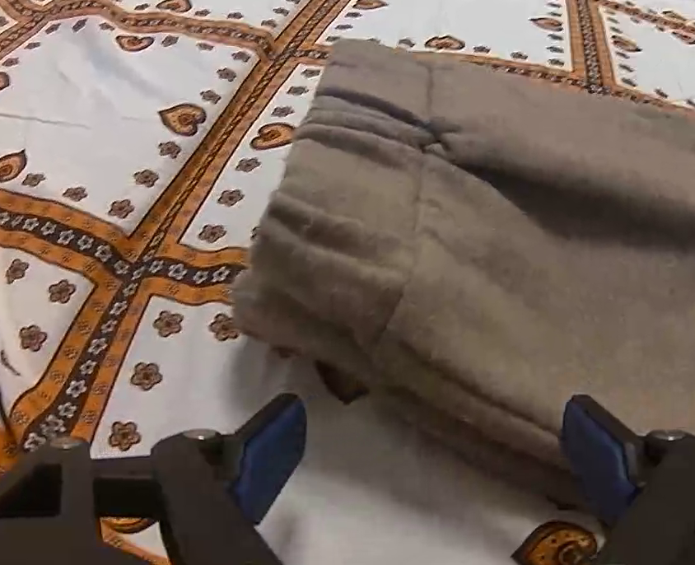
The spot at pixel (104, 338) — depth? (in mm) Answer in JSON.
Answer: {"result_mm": 216}
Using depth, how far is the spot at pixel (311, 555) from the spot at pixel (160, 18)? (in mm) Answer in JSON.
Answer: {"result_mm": 354}
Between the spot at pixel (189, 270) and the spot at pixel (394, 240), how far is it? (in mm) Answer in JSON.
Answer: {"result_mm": 101}
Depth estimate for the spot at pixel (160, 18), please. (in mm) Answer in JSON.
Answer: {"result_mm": 379}
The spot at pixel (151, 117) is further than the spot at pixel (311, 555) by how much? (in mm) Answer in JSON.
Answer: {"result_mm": 140}
